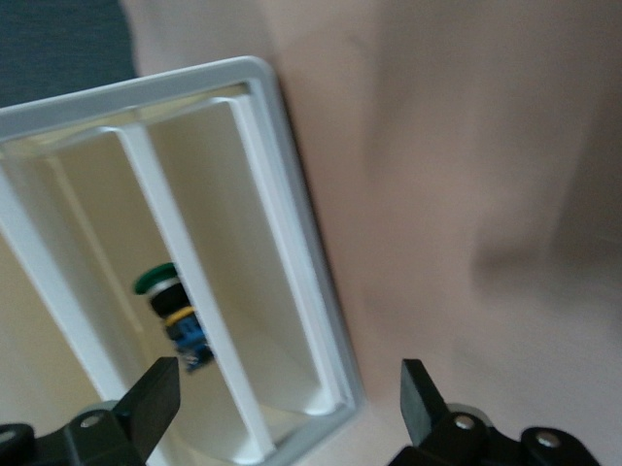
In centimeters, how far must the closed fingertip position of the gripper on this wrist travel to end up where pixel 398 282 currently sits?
8.3

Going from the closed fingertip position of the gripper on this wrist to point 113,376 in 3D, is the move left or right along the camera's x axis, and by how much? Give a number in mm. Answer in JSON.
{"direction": "left", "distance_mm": 104}

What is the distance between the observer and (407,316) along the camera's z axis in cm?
21.7

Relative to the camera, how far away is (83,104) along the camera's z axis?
179 mm

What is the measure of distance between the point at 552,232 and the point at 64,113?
21.2 centimetres

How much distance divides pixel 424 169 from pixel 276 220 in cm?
12.0

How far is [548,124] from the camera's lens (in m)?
0.11

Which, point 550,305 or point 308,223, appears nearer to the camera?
point 550,305

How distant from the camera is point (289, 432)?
0.990ft

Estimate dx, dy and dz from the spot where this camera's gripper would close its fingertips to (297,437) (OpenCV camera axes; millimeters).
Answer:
(-3, 97, 132)

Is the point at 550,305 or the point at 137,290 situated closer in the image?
the point at 550,305

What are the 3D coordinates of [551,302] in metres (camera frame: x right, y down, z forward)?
(0.086, 0.024, 0.135)

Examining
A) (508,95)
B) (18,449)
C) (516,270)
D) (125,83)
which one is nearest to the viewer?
(18,449)

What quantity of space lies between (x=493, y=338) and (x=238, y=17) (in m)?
0.25

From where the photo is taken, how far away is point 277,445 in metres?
0.29

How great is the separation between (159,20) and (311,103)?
11.14 inches

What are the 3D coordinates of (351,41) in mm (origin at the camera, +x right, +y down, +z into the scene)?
(17, -89, 170)

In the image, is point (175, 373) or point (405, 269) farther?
point (405, 269)

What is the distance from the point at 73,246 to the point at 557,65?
26.7cm

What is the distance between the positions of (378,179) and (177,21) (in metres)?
0.29

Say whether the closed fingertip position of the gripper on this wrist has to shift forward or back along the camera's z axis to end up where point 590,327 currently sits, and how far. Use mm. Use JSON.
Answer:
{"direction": "back", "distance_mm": 39}

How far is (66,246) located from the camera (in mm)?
223

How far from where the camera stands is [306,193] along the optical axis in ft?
0.86

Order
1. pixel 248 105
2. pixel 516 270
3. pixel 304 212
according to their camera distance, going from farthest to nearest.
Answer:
pixel 304 212 > pixel 248 105 > pixel 516 270

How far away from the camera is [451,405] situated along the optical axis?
12.7cm

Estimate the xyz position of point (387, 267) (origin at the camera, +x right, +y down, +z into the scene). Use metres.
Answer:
(0.042, 0.017, 0.215)

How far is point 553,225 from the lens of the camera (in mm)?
123
